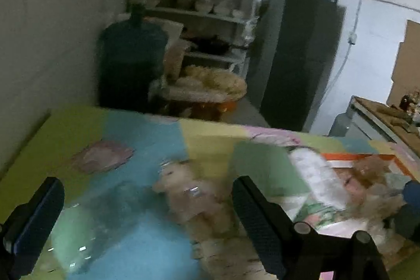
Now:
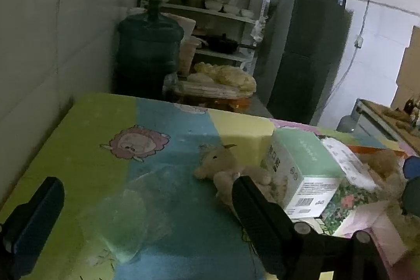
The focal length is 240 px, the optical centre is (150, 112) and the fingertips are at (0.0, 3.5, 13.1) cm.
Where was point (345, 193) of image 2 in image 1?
[310, 211]
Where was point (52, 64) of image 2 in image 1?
[23, 79]
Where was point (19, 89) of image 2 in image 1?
out of view
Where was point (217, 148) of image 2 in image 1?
[174, 163]
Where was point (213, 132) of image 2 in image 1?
[180, 144]
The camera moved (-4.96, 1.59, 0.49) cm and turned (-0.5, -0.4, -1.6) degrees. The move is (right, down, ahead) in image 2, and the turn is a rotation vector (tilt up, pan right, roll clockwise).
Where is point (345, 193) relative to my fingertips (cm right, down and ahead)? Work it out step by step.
In image 1: (310, 211)
Lens distortion: too large to triangulate
Depth by eye ≈ 18.2 cm
Right of the camera ≈ 21.0 cm
Down from the camera ≈ 8.6 cm
From the fingertips = (right, down, depth) - fingertips = (21.0, 8.6, 18.2) - (0.0, 3.5, 13.1) = (21.0, 5.1, 5.1) cm
Between the fingers? no
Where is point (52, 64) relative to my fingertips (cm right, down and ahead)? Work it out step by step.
In image 1: (23, 79)
Lens distortion: too large to triangulate
Depth by eye ≈ 32.1 cm
Right of the camera ≈ -14.1 cm
Down from the camera ≈ -7.0 cm
From the fingertips = (right, down, depth) - fingertips = (-14.1, -7.0, 32.1) - (0.0, 3.5, 13.1) = (-14.1, -10.5, 19.0) cm
Between the fingers? no
